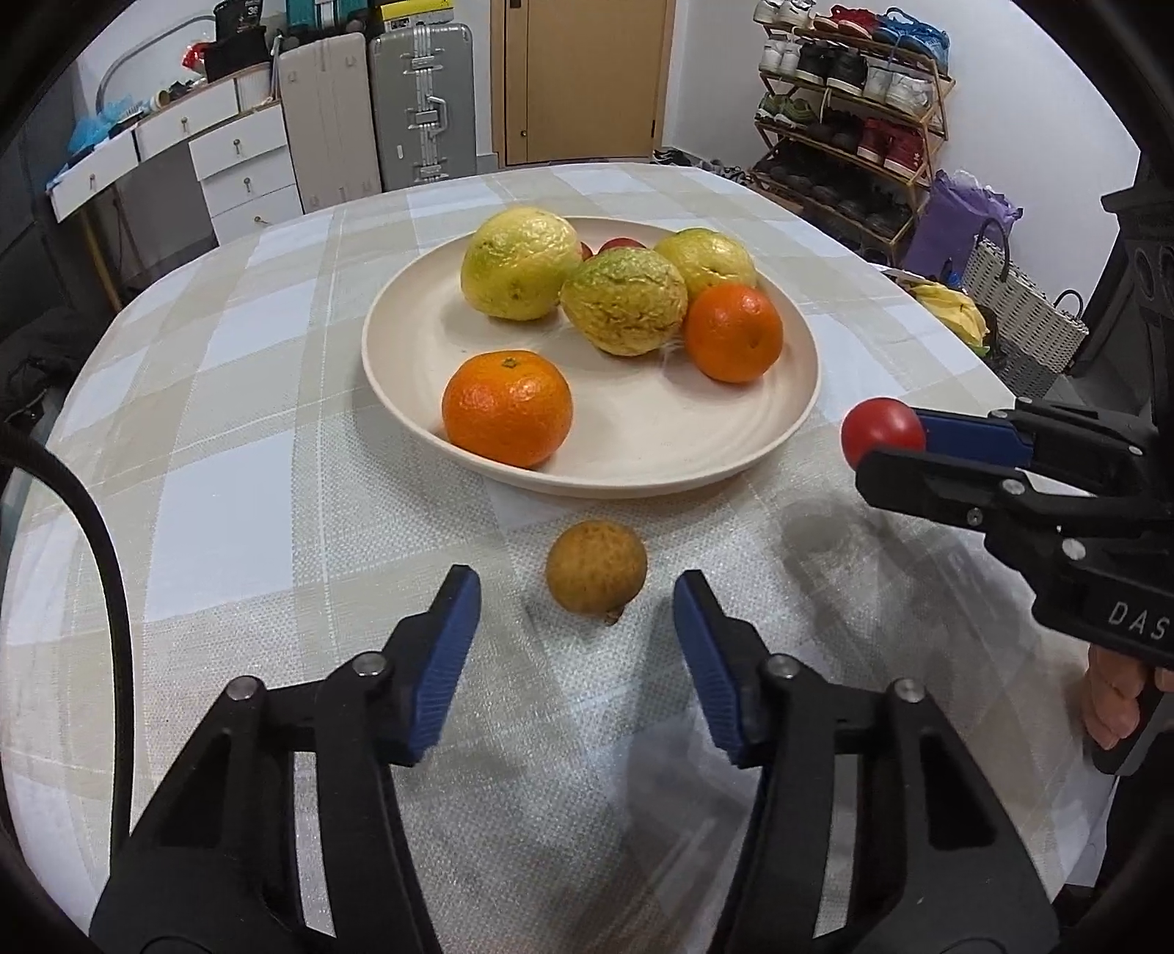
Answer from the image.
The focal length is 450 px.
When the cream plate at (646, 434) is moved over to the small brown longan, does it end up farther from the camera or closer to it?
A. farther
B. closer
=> B. closer
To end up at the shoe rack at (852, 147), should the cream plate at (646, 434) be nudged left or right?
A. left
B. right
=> B. right
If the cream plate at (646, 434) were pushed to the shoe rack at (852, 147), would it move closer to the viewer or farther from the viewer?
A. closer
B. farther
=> B. farther
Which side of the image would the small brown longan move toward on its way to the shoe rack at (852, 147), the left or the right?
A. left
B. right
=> B. right
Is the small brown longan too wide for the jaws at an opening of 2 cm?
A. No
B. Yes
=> B. Yes
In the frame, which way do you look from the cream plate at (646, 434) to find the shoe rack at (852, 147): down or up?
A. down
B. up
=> B. up
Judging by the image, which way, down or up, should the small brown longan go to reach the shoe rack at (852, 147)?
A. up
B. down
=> A. up
